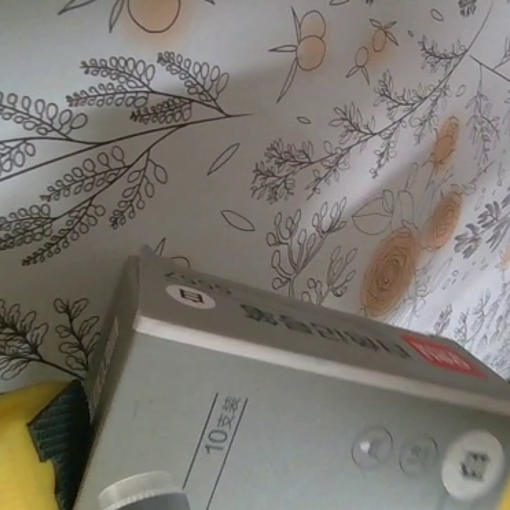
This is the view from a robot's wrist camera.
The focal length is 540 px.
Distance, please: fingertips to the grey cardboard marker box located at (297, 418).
approx. 4mm
